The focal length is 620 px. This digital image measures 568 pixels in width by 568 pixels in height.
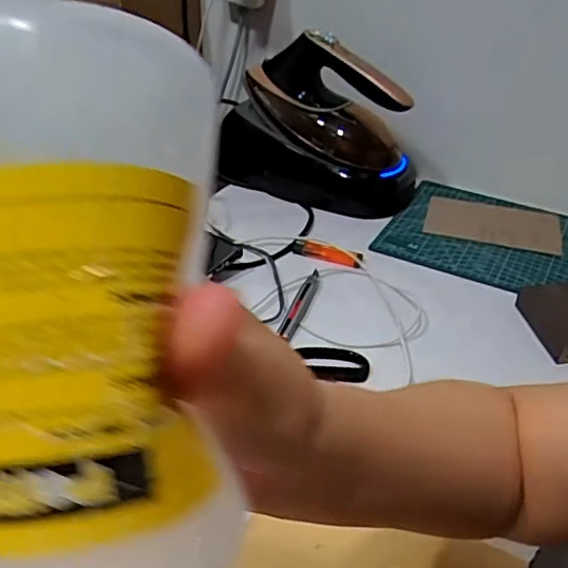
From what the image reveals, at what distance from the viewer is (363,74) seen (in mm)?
788

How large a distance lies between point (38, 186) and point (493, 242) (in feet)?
2.490

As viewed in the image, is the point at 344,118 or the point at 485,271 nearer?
the point at 485,271

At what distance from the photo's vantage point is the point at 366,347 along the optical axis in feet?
2.037

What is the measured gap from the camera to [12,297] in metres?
0.109

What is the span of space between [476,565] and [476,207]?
554 mm

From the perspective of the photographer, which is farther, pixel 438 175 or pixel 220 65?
pixel 220 65

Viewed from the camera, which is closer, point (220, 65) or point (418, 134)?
point (418, 134)

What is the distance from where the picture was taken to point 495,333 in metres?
0.651

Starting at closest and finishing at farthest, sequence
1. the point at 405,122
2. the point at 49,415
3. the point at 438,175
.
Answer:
the point at 49,415, the point at 405,122, the point at 438,175

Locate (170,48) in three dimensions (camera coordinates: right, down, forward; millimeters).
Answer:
(-25, -52, 138)

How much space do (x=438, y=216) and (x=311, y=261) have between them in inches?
8.31

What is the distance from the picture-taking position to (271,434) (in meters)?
0.178

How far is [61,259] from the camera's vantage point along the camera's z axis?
0.109 m

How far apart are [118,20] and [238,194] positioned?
0.756m

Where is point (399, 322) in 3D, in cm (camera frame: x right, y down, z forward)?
(12.5, 4.2, 66.1)

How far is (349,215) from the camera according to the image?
2.758 feet

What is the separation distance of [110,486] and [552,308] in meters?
0.637

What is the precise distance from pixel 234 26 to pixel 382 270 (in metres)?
0.469

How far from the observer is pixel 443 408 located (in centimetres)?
31.1

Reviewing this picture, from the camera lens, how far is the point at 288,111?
0.851 m

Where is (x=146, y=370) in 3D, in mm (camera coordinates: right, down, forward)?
(-25, 16, 111)

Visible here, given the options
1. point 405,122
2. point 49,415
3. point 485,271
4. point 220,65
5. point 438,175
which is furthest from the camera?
point 220,65
